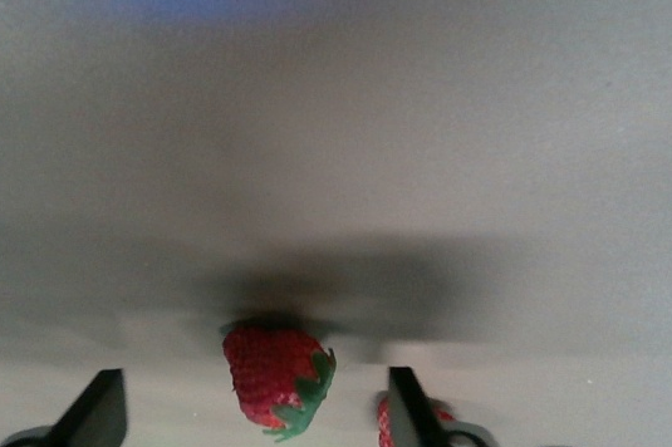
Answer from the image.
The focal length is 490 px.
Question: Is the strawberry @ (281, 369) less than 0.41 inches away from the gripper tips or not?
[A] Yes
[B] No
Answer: [B]

